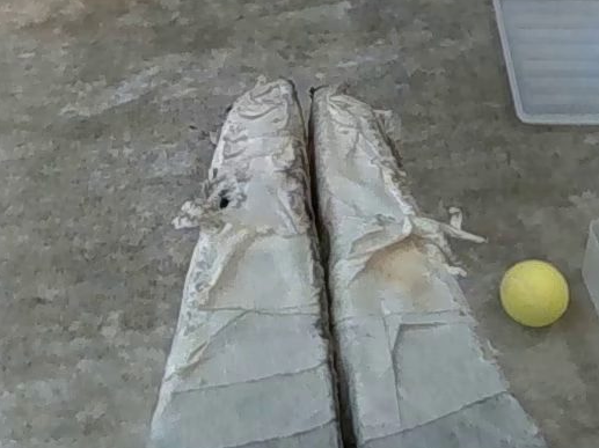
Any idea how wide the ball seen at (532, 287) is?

Approximately 6.4 cm

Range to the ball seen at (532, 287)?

Approximately 74.2 cm

